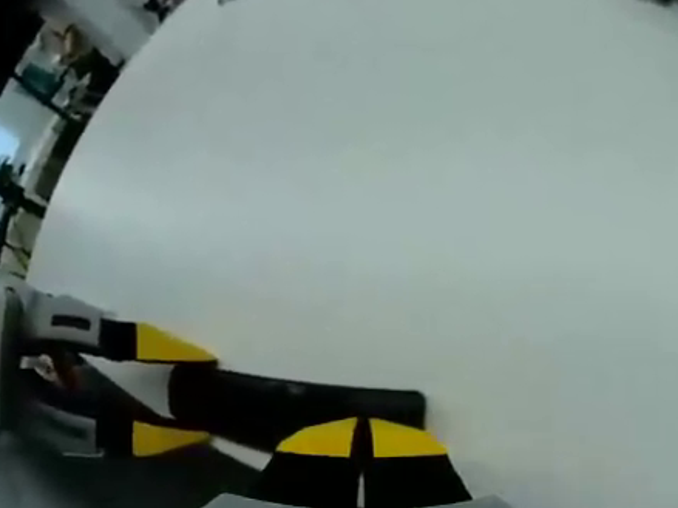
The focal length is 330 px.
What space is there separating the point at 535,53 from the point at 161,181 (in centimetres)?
34.9

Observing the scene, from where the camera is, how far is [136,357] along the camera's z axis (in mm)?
124

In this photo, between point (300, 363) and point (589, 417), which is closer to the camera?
point (589, 417)

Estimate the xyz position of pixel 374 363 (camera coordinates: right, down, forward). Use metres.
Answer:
(0.017, 0.052, 0.149)

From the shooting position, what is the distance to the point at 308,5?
0.319 meters

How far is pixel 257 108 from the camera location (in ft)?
0.862

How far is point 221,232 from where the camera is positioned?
22.3 cm

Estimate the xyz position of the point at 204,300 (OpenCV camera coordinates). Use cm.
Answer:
(-9.2, 3.1, 20.8)

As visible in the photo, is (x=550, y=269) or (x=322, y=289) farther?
(x=322, y=289)

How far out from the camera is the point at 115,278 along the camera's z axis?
27.5cm

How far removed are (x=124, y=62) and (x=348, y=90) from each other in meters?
3.394

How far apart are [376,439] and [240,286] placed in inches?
5.46

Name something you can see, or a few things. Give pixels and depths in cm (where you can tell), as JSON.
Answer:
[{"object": "white table", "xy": [481, 173], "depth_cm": 15.9}, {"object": "remote", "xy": [303, 405]}]

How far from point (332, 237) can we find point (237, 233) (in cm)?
7.5

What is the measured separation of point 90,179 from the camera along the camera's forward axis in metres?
0.428

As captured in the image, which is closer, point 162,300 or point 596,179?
point 596,179

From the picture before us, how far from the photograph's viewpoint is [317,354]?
0.162 metres

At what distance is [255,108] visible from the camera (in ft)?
0.865
